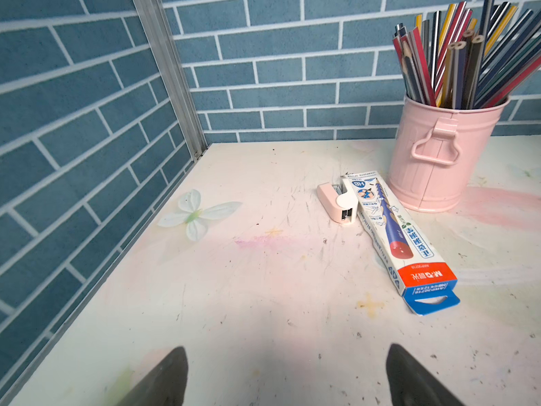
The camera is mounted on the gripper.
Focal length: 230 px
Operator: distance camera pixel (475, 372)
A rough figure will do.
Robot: around 15 centimetres
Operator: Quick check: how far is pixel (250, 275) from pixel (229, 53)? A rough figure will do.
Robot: around 39 centimetres
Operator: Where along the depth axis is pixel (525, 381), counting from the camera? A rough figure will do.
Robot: around 14 centimetres
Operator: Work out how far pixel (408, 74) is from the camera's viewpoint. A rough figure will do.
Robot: around 24 centimetres
